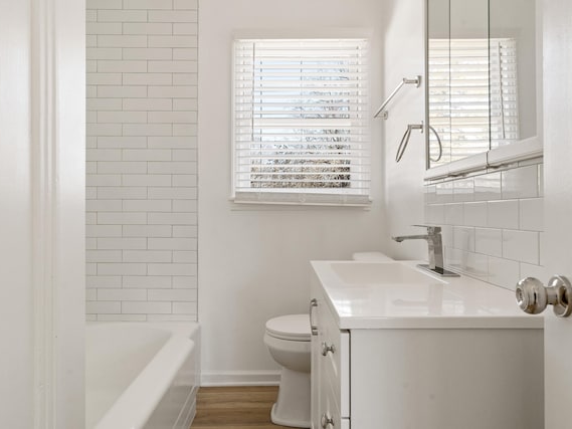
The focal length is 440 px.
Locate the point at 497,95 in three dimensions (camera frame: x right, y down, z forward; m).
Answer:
(0.60, -0.34, 1.27)

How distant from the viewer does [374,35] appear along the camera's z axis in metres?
2.77

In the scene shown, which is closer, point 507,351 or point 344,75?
point 507,351

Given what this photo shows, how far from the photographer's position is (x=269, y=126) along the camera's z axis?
2779 millimetres

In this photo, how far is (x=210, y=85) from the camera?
277 cm

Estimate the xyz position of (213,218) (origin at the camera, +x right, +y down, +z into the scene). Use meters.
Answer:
(-0.45, 0.03, 2.76)

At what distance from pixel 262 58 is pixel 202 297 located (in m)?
1.53

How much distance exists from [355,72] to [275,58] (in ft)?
1.66

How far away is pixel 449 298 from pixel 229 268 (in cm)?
186

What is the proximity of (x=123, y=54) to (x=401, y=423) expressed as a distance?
2.67 m

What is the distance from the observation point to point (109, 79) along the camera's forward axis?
109 inches

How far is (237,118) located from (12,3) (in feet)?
6.98

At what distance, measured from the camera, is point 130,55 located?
2770mm

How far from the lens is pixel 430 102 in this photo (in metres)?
1.78

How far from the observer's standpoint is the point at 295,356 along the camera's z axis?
2.14 meters

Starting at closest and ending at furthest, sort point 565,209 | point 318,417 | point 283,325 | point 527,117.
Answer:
1. point 565,209
2. point 527,117
3. point 318,417
4. point 283,325

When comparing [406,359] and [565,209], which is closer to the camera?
[565,209]

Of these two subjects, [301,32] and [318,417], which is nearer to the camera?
[318,417]

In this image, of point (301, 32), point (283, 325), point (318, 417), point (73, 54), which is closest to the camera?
point (73, 54)

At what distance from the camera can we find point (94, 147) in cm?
276

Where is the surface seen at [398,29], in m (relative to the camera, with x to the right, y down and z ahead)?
(0.60, -0.98, 2.35)

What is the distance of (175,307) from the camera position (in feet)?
9.06

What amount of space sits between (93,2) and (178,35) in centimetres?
56
